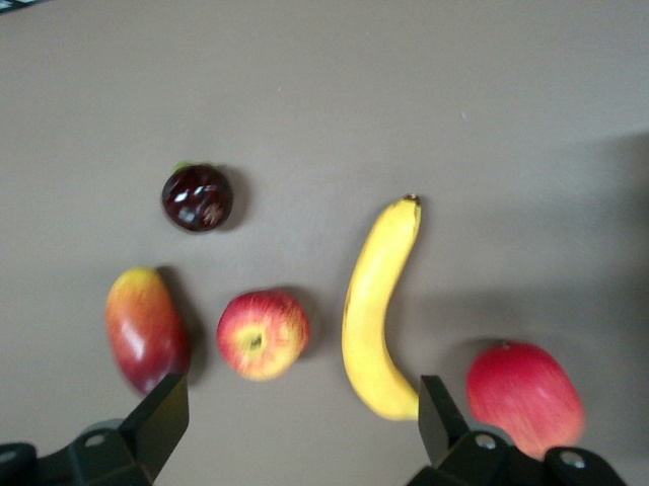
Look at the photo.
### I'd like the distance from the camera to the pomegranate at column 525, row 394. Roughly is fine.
26cm

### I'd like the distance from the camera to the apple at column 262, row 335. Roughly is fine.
31cm

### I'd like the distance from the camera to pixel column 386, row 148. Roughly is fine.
34cm

